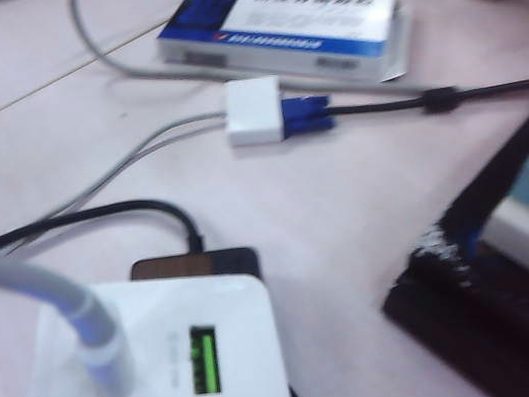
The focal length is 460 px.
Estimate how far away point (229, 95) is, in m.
0.351
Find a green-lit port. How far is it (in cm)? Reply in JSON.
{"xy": [203, 359], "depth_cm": 8.1}
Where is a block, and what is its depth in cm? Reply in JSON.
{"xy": [169, 356], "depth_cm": 8.1}
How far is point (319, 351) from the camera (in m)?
0.237
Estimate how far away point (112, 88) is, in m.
0.404
